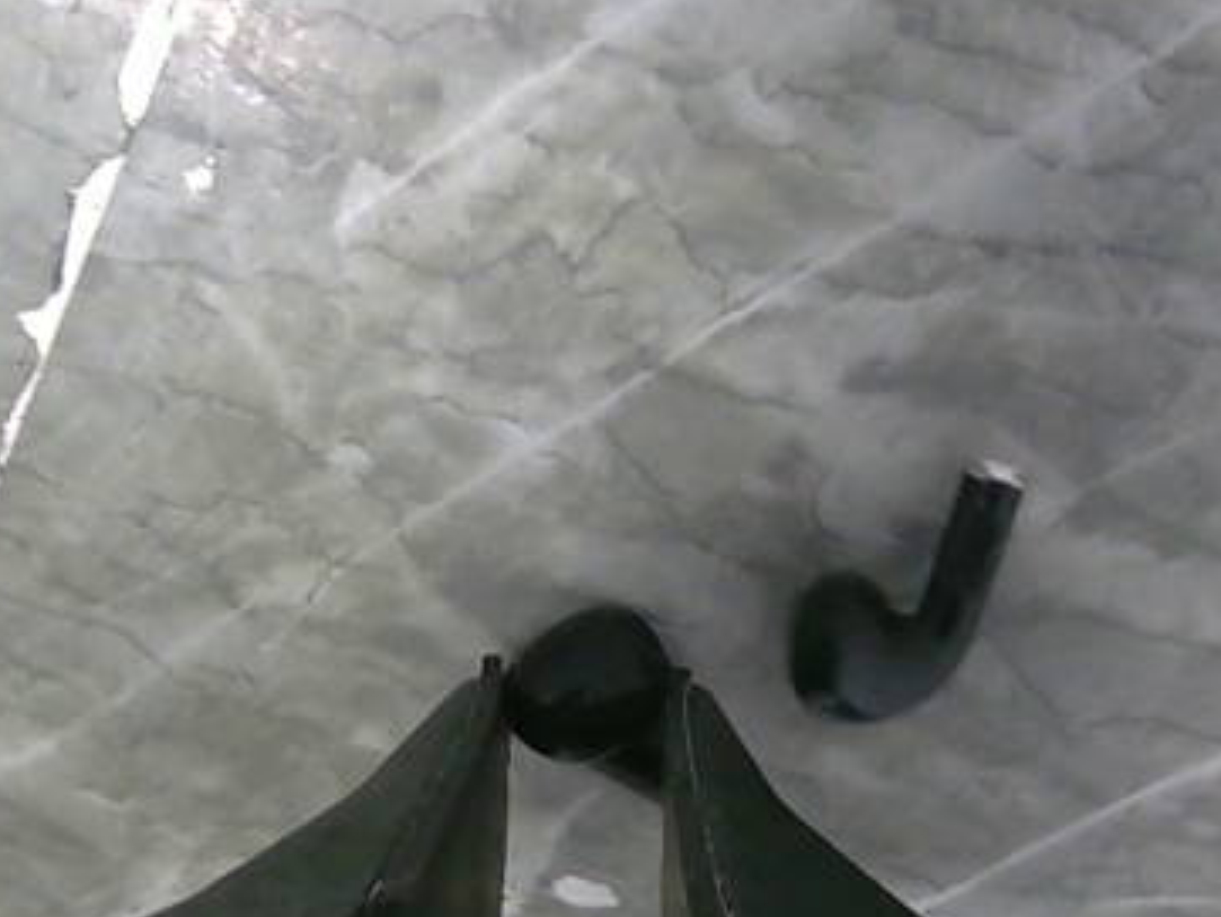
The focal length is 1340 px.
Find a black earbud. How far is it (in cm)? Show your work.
Location: (870, 658)
Edge pixels: (800, 692), (1005, 542)
Apparent span = √((1005 - 800)² + (692 - 542)²) = 254 px
Actual span ≈ 2.7 cm
Depth = focal length × actual span / apparent span = 1340 × 2.7 / 254 = 14.2 cm
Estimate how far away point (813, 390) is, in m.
0.132
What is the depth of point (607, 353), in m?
0.132
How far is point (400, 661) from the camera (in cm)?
15.3
